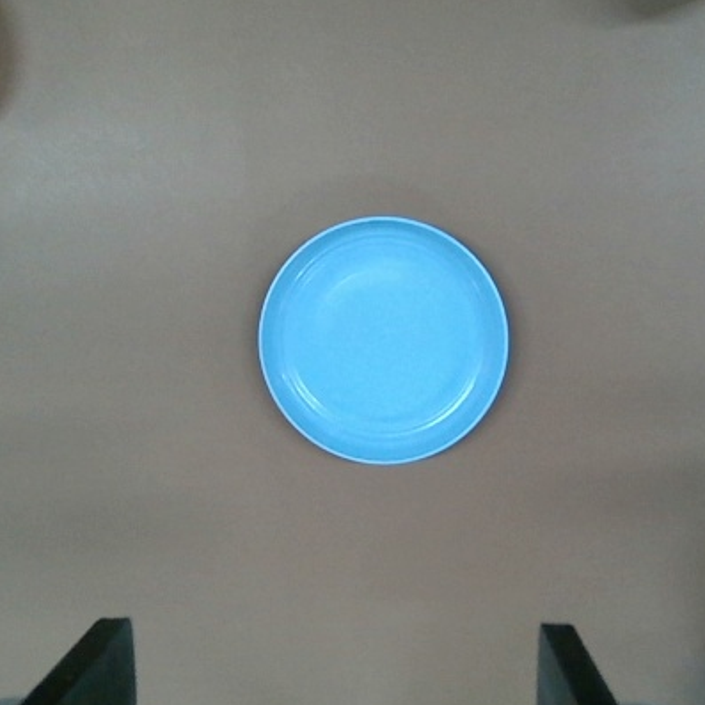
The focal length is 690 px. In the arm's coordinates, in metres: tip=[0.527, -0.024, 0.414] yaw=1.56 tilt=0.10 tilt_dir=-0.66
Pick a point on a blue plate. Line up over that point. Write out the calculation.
Blue plate: at (384, 340)
Going straight down, the gripper lands at: (399, 364)
Gap right in the image: about -0.012 m
Gap up in the image: about 0.020 m
Image right, in the arm's axes = (cos(yaw), sin(yaw)) = (cos(1.56), sin(1.56)) = (0.011, 1.000)
Image up, in the arm's axes = (-sin(yaw), cos(yaw)) = (-1.000, 0.011)
Move = gap right * image right + gap up * image up = -0.012 * (0.011, 1.000) + 0.020 * (-1.000, 0.011) = (-0.020, -0.012) m
Goal = tip + move = (0.527, -0.024) + (-0.020, -0.012) = (0.507, -0.036) m
Distance to move = sqrt((-0.020)^2 + (-0.012)^2) = 0.023 m
Lined up to begin with (within 0.02 m)? 0.023 >= 0.02, so no
